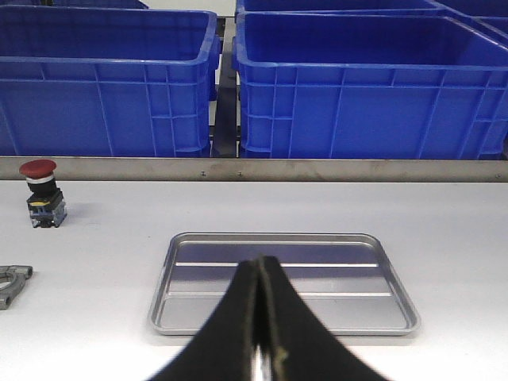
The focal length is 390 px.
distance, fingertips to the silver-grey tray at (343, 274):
311 millimetres
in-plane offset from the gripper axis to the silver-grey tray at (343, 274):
right: 90 millimetres / down: 162 millimetres
